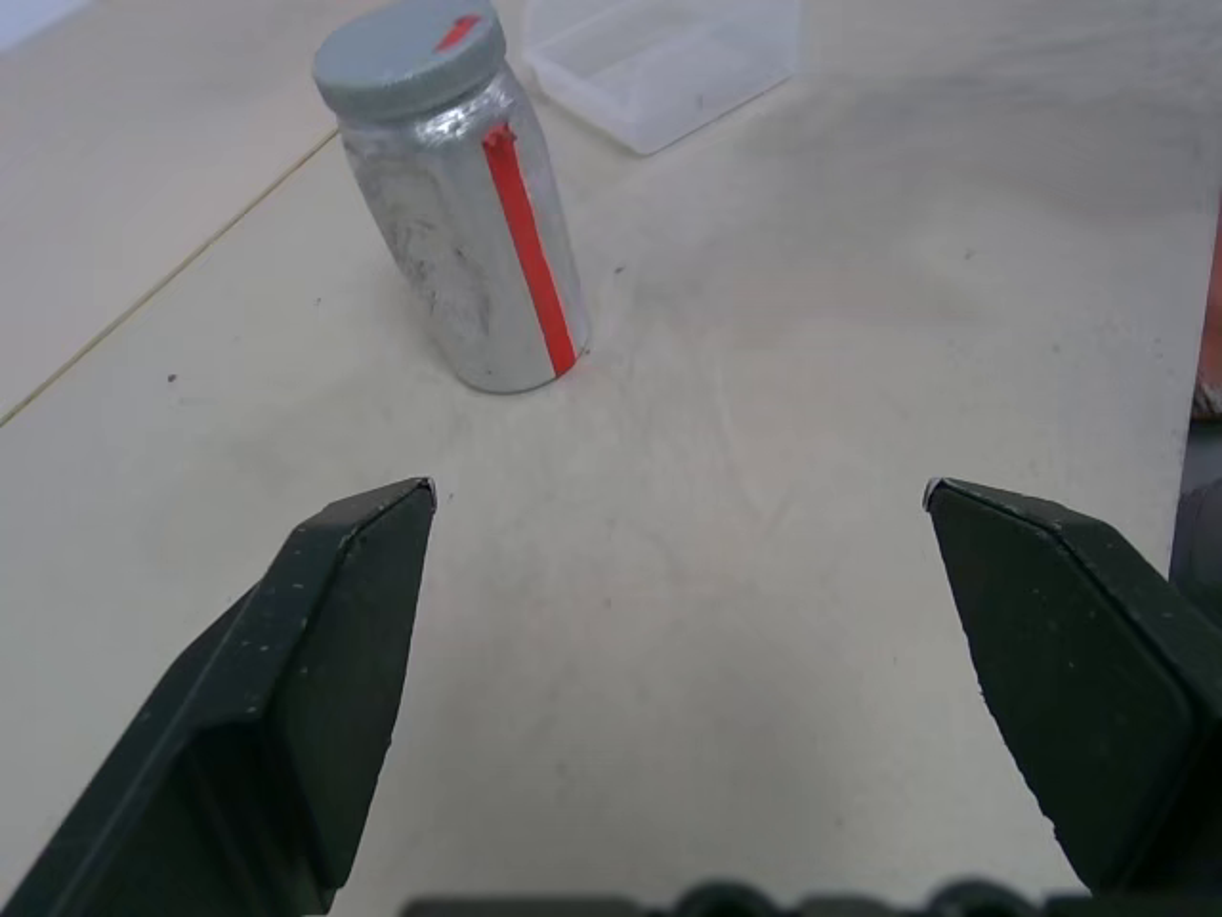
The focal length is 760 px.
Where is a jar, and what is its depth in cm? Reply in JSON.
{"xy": [440, 125], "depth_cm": 18.0}
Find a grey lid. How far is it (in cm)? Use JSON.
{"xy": [405, 58], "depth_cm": 17.6}
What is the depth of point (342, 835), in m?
0.07
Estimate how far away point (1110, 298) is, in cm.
23.0
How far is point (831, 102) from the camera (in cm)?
31.9
